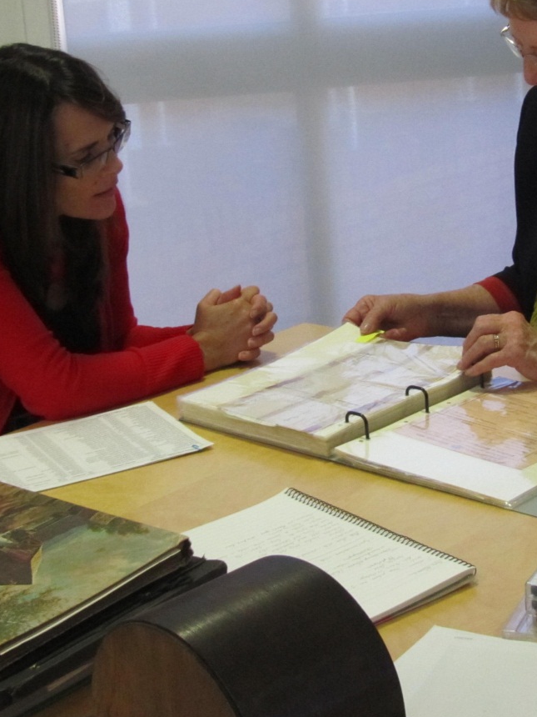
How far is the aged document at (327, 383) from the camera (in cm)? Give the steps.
Endpoints: (248, 420), (456, 347)
Physical size ≈ 33.2 cm
Apparent size = sqrt((456 - 248)^2 + (420 - 347)^2) = 220 px
Focal length ≈ 1130 px
Distance from the camera = focal length * physical size / apparent size = 1130 * 33.2 / 220 = 170.5 cm
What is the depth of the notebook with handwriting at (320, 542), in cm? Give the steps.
Endpoints: (186, 532), (474, 574)
Physical size ≈ 31.0 cm
Apparent size = sqrt((474 - 186)^2 + (574 - 532)^2) = 291 px
Distance from the camera = focal length * physical size / apparent size = 1130 * 31.0 / 291 = 120.4 cm
